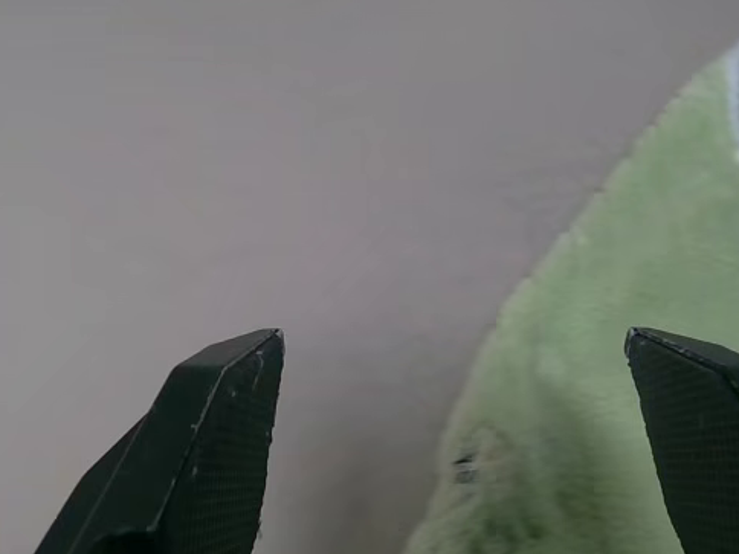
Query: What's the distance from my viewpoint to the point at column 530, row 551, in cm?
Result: 11.5 centimetres.
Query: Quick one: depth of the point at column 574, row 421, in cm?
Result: I'd say 14.2 centimetres.
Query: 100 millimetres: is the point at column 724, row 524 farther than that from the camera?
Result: no
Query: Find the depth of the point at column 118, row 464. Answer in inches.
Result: Maybe 2.5 inches.
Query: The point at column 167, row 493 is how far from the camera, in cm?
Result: Close to 6.1 centimetres.
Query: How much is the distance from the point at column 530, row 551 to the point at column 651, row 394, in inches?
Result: 1.7 inches or so.
